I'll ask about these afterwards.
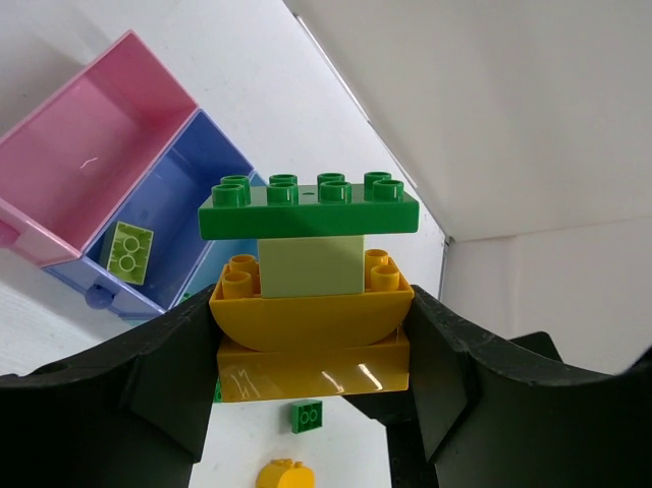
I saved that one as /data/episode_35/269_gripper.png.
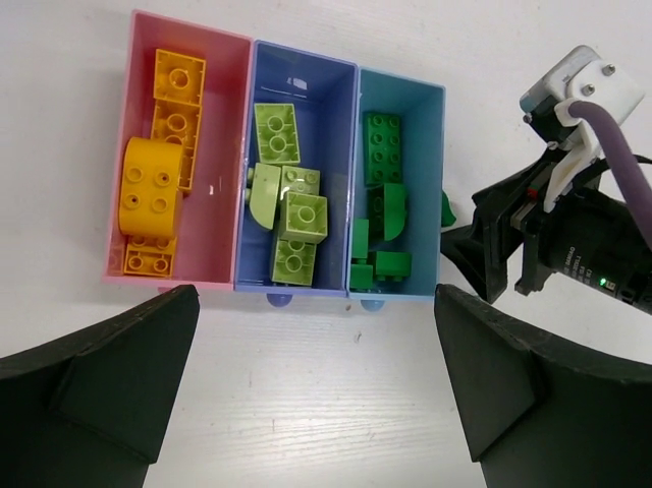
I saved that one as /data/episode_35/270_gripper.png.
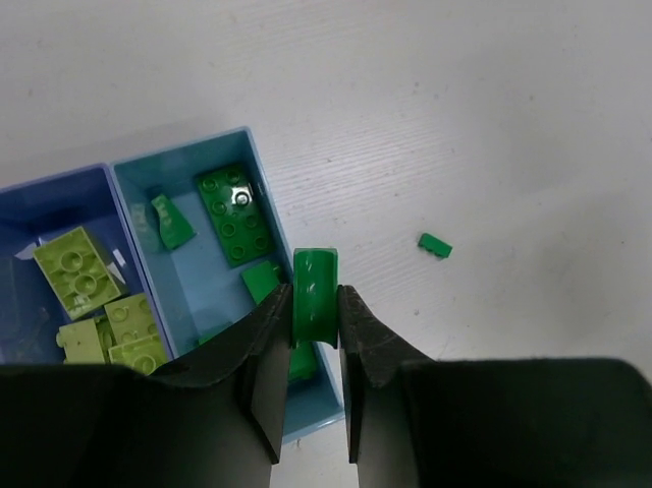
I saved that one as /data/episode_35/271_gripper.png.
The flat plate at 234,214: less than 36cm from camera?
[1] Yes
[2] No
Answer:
1
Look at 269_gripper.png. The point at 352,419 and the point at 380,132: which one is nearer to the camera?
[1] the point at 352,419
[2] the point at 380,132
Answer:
1
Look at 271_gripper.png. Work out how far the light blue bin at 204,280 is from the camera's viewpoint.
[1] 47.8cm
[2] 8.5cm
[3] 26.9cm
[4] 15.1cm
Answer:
3
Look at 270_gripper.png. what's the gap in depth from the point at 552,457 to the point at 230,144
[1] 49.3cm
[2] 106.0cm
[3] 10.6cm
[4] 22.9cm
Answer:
4
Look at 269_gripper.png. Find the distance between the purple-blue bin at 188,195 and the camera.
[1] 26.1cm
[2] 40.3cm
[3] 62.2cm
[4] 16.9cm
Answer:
2
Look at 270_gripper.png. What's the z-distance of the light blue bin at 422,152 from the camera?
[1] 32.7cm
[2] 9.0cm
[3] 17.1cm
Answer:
1
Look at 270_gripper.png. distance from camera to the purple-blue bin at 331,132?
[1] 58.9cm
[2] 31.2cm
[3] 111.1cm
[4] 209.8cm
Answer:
2
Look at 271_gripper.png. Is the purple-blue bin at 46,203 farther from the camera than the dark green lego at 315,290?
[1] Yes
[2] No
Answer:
1
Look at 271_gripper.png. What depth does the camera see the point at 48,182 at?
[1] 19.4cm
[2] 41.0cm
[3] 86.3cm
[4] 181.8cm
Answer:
1
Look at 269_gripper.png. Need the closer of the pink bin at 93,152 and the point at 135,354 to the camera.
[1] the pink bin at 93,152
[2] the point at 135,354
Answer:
2
